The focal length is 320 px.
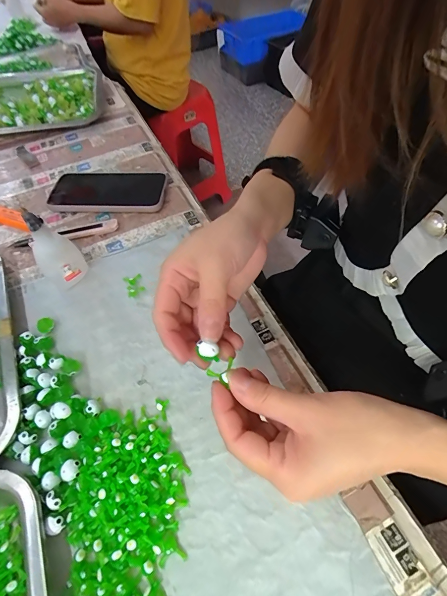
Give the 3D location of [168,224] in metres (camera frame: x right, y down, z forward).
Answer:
(-0.073, -0.097, 0.426)

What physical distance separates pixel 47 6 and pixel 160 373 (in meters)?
1.155

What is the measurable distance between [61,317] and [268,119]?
7.514 ft

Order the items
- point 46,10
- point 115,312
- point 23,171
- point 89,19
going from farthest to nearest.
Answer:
point 89,19 > point 46,10 > point 23,171 > point 115,312

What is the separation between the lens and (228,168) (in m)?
1.845

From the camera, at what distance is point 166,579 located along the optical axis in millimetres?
219

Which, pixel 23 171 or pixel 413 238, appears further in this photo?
pixel 23 171

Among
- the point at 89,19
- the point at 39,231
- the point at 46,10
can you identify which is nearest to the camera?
the point at 39,231

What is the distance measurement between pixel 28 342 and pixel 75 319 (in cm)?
4.9

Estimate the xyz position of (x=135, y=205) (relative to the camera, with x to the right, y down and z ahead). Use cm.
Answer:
(-12.0, -12.5, 43.4)

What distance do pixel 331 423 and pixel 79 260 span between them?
0.313 metres

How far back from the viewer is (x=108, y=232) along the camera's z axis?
0.419 m

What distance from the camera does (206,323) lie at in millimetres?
213

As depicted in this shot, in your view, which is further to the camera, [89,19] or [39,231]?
[89,19]

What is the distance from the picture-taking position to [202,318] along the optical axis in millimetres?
214

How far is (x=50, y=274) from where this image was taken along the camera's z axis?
1.178 ft

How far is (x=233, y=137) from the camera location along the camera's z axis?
2056mm

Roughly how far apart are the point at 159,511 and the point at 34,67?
0.919m

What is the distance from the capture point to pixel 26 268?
398 mm

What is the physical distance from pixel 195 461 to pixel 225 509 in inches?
1.60

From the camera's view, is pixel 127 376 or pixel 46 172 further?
pixel 46 172

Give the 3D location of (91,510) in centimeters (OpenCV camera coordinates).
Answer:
(-9.5, 15.3, 23.1)

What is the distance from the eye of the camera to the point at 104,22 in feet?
3.254
